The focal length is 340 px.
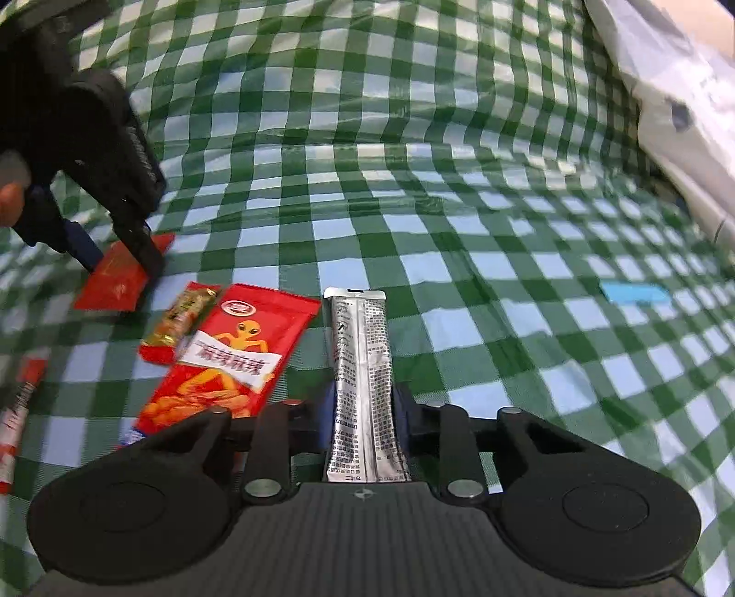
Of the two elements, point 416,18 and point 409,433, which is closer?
point 409,433

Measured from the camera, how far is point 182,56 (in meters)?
0.280

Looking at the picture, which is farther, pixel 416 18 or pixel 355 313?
pixel 416 18

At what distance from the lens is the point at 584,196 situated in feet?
1.220

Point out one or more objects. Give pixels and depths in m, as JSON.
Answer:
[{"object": "silver stick", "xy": [363, 377], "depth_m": 0.133}, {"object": "small gold-red snack", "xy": [182, 322], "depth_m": 0.185}, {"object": "big red pack", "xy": [230, 358], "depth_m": 0.168}, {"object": "loose checked cloth", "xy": [414, 221], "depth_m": 0.286}]

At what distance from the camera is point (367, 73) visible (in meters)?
0.349

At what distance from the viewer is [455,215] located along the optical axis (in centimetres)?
29.9

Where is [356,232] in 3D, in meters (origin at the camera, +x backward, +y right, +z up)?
(-0.269, -0.007, 0.060)

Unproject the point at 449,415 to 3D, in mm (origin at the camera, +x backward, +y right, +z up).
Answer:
(-89, 23, -30)

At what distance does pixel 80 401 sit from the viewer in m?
0.142

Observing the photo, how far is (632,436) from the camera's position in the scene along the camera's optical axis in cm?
14.0

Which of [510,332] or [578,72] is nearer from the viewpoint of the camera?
[510,332]

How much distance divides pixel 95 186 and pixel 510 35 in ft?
1.756

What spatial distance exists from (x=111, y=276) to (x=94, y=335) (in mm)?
43

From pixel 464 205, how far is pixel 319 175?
0.510 feet

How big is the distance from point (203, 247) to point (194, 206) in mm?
83

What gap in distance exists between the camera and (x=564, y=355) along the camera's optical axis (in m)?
0.185

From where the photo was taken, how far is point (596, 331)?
0.202 metres
